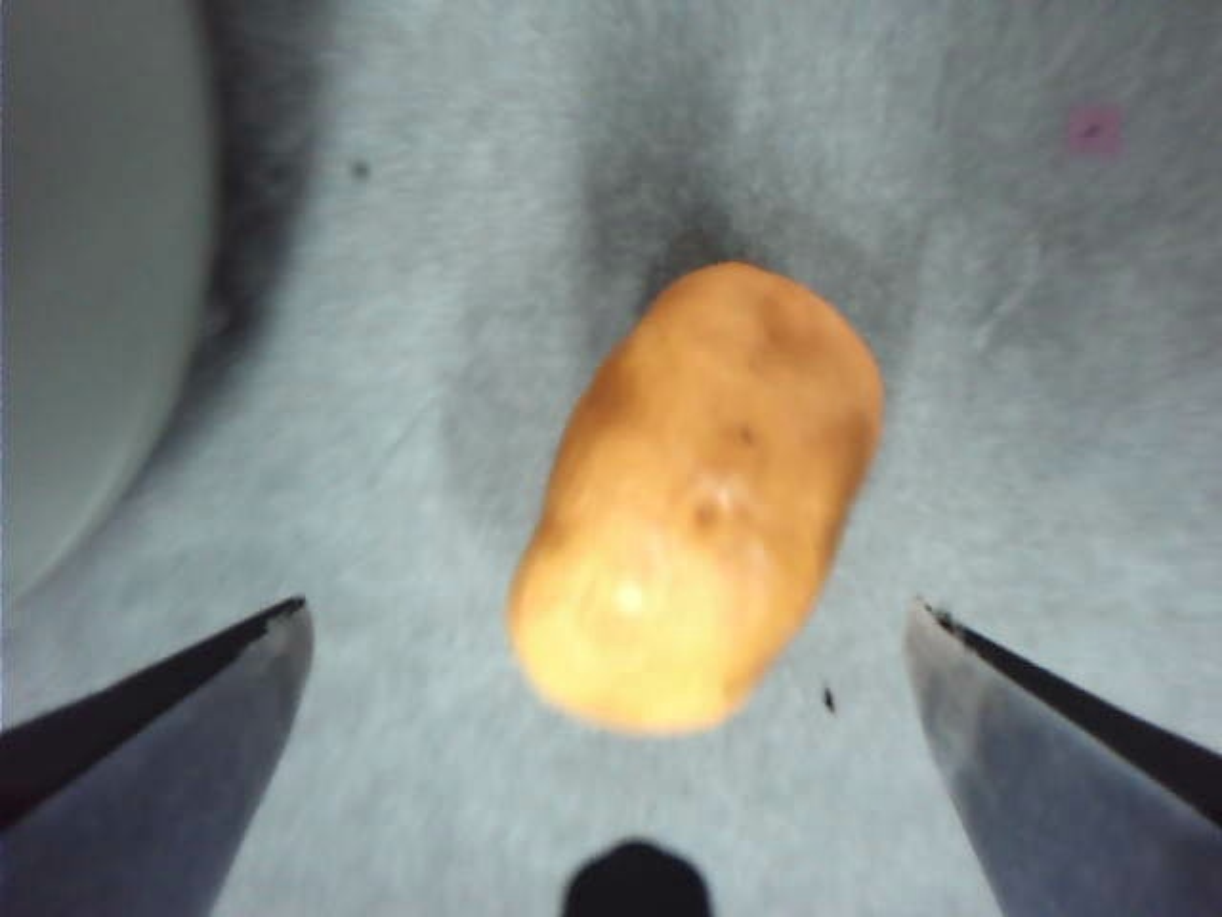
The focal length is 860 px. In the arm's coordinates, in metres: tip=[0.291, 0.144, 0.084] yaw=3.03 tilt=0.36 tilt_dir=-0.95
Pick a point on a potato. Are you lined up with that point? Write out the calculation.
Potato: at (699, 503)
Going straight down, the gripper lands at: (648, 593)
Gap right in the picture: about 0.009 m
Gap up in the picture: about 0.016 m
Picture right, in the arm's axes = (cos(yaw), sin(yaw)) = (cos(3.03), sin(3.03)) = (-0.994, 0.111)
Picture up, in the arm's axes = (-sin(yaw), cos(yaw)) = (-0.111, -0.994)
Move = gap right * picture right + gap up * picture up = 0.009 * (-0.994, 0.111) + 0.016 * (-0.111, -0.994) = (-0.011, -0.015) m
Target = tip + move = (0.291, 0.144) + (-0.011, -0.015) = (0.280, 0.129) m
Distance to move = sqrt((-0.011)^2 + (-0.015)^2) = 0.019 m
Lined up (within 0.02 m)? 0.019 < 0.02, so yes
